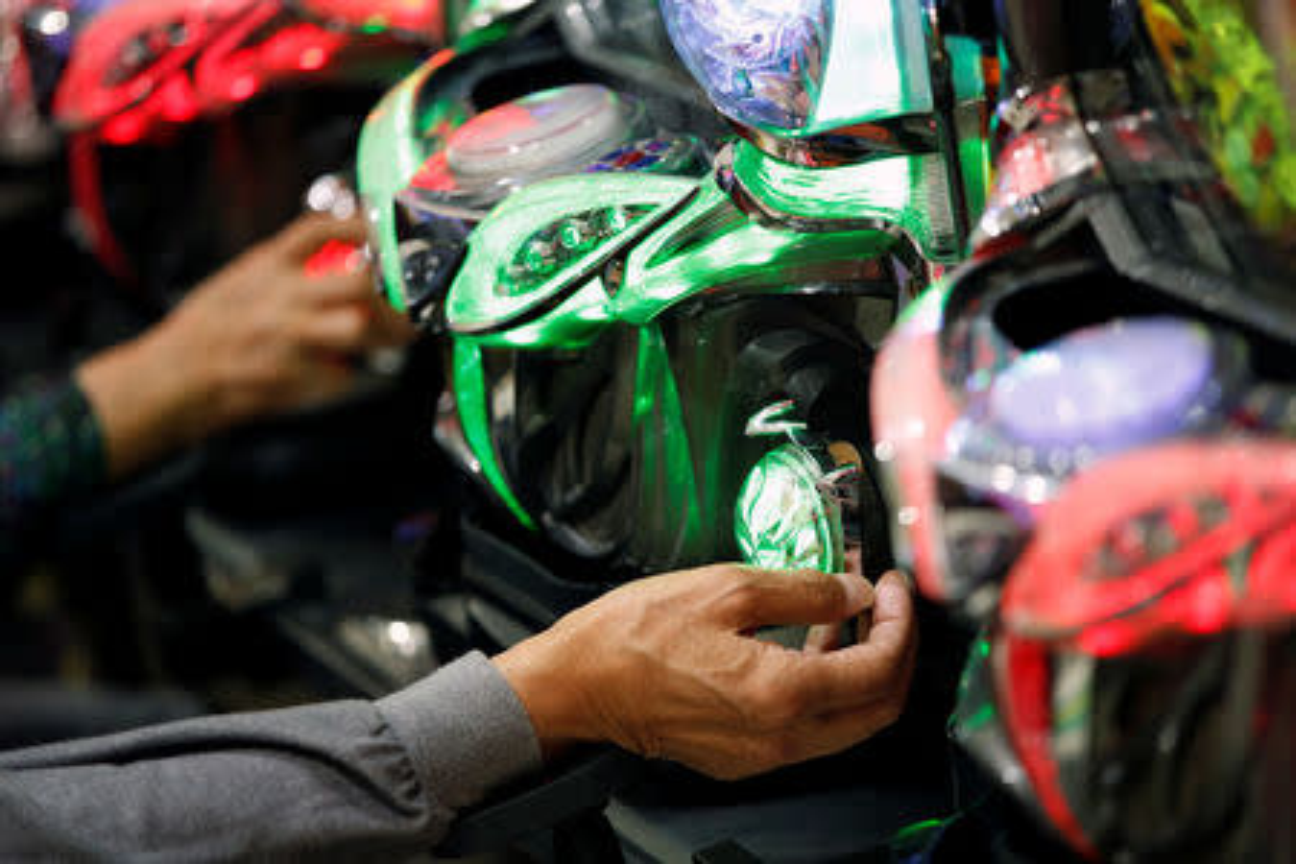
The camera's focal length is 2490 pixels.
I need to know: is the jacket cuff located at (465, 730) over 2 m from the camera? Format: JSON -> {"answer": false}
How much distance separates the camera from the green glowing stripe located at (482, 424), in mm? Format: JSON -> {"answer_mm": 1027}
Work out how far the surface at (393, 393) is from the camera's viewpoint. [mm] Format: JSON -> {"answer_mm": 1467}
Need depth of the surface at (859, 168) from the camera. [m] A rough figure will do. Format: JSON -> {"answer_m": 0.87}
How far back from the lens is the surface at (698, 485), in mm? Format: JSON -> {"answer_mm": 947}
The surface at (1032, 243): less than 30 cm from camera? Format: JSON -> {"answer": false}
